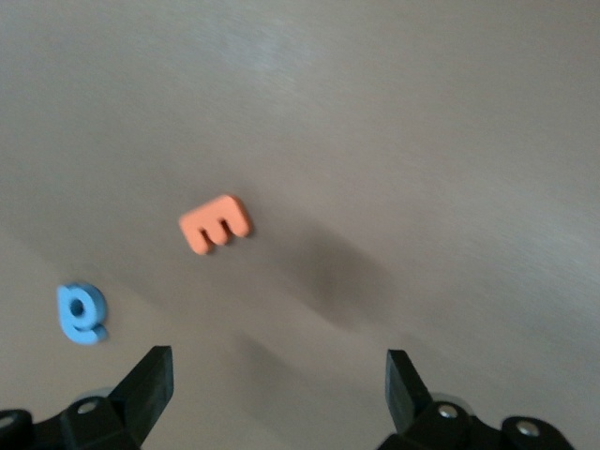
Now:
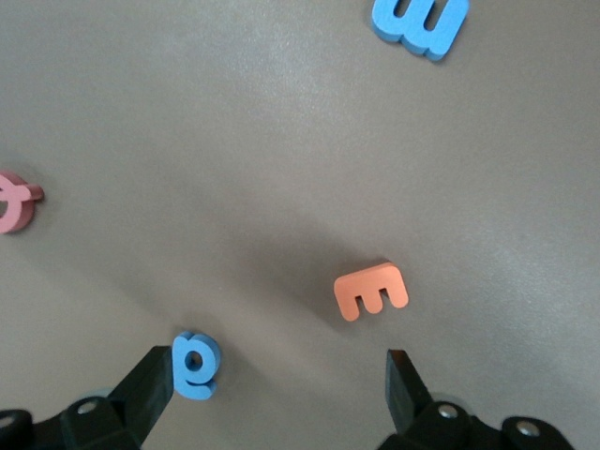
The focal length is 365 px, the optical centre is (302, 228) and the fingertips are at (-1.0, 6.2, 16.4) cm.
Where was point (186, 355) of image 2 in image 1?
[70, 303]
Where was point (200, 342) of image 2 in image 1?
[80, 291]
